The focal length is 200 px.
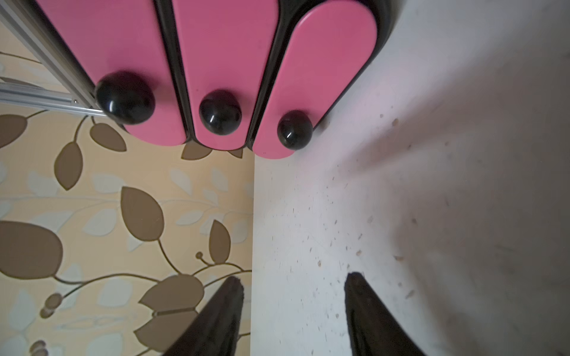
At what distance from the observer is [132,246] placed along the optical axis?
1.574 ft

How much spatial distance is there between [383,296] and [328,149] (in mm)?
110

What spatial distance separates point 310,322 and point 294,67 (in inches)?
8.09

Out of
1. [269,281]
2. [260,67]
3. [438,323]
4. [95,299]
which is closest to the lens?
[438,323]

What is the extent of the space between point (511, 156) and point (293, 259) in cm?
21.0

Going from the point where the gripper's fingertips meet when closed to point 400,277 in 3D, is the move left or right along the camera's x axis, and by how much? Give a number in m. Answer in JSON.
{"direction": "right", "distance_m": 0.057}

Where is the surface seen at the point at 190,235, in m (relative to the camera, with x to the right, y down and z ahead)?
(-0.264, 0.151, 0.531)

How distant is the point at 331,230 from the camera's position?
167mm

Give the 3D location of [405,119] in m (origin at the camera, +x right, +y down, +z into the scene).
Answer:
(0.061, -0.027, 0.104)

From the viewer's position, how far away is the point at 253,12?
94mm

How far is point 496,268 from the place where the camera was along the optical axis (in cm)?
6.9

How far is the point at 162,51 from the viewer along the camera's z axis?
112mm

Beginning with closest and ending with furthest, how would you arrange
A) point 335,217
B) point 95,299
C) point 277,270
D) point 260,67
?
1. point 260,67
2. point 335,217
3. point 277,270
4. point 95,299

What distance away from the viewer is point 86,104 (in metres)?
0.49

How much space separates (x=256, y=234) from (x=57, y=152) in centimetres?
51.4

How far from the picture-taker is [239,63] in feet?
0.39

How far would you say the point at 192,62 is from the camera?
11.9 centimetres

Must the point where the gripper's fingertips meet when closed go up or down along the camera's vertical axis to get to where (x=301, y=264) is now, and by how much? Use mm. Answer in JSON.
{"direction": "down", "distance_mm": 41}

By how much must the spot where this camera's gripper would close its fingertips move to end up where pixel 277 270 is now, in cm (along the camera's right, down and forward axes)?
(-1.7, 8.0, 19.6)

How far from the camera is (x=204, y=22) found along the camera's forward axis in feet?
0.32

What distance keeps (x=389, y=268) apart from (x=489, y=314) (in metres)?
0.04

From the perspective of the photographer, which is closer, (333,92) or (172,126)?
(333,92)

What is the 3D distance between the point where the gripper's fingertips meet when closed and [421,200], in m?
0.07

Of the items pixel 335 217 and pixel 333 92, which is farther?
pixel 335 217

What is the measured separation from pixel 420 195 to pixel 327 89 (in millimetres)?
84

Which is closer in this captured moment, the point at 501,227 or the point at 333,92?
the point at 501,227

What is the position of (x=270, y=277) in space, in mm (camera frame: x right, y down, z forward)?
(-29, 154, 321)
